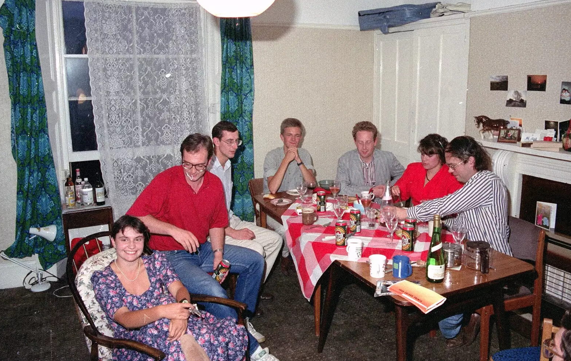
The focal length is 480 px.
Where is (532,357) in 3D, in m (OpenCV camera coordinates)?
(1.01, 0.72, 1.97)

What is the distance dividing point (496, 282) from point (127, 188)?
10.3 ft

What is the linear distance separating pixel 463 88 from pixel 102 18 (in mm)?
3087

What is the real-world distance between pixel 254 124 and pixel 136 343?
3.01 m

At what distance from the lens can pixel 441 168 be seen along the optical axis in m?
3.36

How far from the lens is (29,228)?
3.88 m

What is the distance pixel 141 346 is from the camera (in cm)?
197

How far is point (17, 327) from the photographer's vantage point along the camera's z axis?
3.36m

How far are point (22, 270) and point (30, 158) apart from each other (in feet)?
3.26

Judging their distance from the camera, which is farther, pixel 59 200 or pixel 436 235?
pixel 59 200

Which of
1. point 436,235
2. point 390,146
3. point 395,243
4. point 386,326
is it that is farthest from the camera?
point 390,146

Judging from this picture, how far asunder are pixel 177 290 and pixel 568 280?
2459 millimetres

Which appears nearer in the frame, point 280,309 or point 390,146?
point 280,309

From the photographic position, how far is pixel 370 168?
4.00 meters

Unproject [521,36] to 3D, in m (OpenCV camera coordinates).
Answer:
(1.75, -1.07, 3.57)

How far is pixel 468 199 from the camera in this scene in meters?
2.68

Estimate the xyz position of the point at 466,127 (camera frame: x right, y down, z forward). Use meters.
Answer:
(1.55, -0.45, 4.12)

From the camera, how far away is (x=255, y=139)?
474 cm

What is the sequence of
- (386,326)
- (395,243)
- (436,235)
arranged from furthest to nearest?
(386,326) → (395,243) → (436,235)

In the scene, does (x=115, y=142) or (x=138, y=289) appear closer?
(x=138, y=289)

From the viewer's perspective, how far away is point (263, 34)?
4.60 metres

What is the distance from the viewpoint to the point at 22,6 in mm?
3605

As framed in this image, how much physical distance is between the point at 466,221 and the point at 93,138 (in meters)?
3.18
